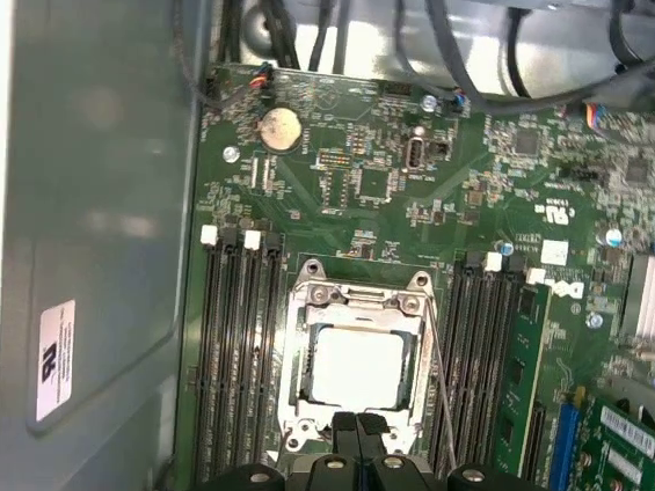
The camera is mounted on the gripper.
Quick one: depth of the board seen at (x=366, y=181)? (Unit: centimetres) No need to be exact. 23 cm
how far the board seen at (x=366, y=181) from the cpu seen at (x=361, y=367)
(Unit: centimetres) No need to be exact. 9 cm
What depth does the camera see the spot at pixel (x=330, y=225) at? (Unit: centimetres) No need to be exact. 24 cm
